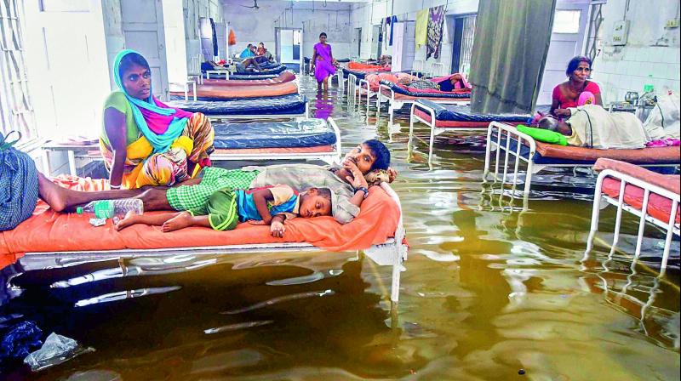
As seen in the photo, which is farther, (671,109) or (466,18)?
(466,18)

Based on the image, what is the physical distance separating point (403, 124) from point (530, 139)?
4734mm

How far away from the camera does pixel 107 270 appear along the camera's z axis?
11.0 ft

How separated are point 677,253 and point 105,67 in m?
5.41

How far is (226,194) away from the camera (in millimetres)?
3033

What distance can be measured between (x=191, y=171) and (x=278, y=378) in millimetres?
1781

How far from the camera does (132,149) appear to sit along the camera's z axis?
3.43m

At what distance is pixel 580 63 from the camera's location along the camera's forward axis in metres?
5.75

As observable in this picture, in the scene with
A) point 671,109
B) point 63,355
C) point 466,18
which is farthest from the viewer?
point 466,18

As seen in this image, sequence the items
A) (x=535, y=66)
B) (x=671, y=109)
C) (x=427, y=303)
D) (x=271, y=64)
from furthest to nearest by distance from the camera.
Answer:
1. (x=271, y=64)
2. (x=535, y=66)
3. (x=427, y=303)
4. (x=671, y=109)

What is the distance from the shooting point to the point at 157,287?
314cm

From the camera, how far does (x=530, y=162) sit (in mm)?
4934

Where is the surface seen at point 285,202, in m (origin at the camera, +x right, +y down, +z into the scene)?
(-0.32, 0.07, 3.02)

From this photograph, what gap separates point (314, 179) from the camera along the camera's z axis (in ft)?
11.0

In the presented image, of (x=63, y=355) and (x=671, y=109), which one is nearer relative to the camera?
(x=671, y=109)

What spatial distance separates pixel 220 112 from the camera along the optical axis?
6.90 meters

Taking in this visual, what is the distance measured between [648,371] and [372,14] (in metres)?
18.2

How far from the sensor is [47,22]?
471 cm

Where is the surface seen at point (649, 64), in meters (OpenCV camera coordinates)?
(3.57, -1.46, 5.91)

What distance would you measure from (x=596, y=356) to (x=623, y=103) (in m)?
4.52

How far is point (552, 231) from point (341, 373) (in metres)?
2.56

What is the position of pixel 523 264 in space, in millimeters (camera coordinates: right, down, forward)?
(1265, 510, 3539)

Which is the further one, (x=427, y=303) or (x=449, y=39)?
(x=449, y=39)
